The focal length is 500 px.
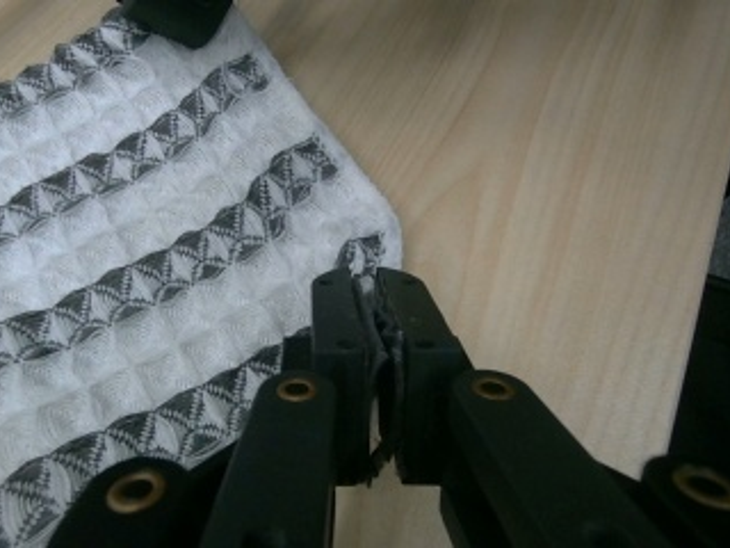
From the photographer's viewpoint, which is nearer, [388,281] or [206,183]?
[388,281]

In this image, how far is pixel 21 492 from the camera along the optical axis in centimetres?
8.7

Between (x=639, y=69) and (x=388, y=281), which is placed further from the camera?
(x=639, y=69)

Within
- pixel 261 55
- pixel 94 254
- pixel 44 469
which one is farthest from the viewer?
pixel 261 55

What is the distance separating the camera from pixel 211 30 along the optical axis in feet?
0.431

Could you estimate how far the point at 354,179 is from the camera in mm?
127

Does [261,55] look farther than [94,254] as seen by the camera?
Yes

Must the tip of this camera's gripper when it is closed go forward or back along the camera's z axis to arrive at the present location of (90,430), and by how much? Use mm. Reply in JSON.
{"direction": "back", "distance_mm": 20}

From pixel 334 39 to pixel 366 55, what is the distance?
0.012m

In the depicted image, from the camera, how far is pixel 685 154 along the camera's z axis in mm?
138

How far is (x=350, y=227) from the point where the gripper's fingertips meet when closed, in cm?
2.0

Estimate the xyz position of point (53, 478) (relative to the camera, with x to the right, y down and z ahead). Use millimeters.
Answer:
(-58, 38, 87)

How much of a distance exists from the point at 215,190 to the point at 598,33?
12.4 centimetres

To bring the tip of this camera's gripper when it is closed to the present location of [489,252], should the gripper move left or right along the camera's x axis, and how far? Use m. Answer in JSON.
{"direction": "right", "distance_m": 0.030}

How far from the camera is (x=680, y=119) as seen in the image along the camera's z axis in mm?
143

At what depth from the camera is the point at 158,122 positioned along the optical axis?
0.422 feet

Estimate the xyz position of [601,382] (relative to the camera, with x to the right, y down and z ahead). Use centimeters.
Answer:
(5.1, 2.4, 11.3)

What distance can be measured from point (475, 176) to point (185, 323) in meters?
0.082

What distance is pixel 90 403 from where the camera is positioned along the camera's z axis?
96 millimetres

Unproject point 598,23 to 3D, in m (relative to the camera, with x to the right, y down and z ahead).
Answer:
(0.071, -0.077, 0.157)

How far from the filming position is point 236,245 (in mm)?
116

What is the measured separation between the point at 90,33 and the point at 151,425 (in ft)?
0.365

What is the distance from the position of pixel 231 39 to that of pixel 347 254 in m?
0.073

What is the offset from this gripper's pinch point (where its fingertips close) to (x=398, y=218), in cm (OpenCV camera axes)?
(0.8, -2.1, 1.4)

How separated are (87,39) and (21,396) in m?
0.099

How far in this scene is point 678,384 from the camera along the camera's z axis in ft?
0.374

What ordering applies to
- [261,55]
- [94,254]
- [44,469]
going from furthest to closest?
[261,55], [94,254], [44,469]
